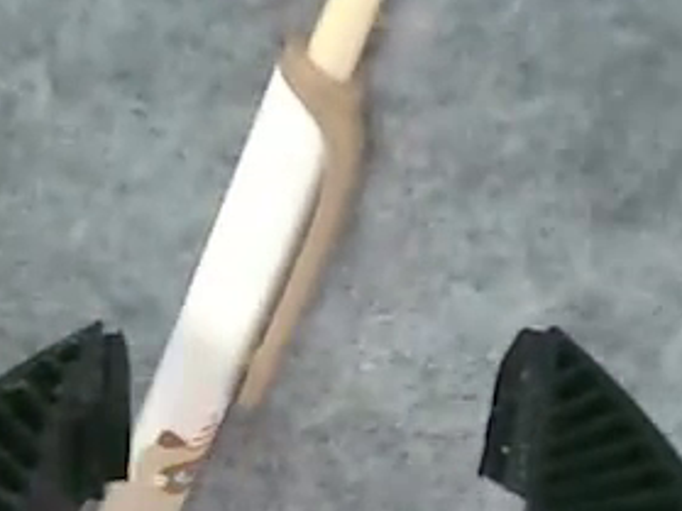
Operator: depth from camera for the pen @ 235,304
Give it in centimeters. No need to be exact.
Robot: 15 cm from the camera.
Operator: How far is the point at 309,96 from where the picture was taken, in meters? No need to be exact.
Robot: The depth is 0.13 m.
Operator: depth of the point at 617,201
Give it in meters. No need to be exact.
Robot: It's 0.14 m away.
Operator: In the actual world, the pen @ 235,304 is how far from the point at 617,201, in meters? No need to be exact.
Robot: Straight line: 0.05 m.
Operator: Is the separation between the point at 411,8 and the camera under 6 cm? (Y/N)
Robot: N
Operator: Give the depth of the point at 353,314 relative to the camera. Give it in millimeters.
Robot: The depth is 151 mm.
